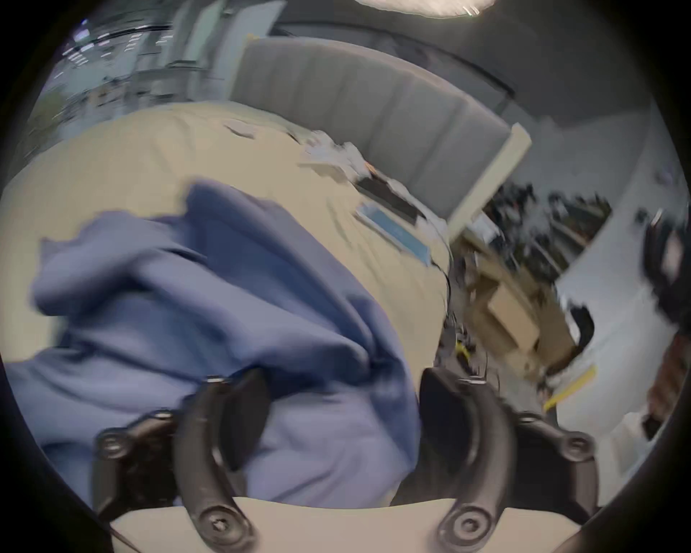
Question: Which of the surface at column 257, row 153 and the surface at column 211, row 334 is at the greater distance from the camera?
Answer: The surface at column 257, row 153.

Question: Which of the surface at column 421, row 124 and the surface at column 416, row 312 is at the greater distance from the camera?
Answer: The surface at column 421, row 124.

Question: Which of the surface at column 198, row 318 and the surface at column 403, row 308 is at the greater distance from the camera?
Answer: The surface at column 403, row 308.

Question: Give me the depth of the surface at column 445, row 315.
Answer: 10.3 inches.

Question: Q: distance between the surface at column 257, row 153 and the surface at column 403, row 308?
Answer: 14.1 inches.

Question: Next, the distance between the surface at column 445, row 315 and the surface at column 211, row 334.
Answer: 10.6 inches.

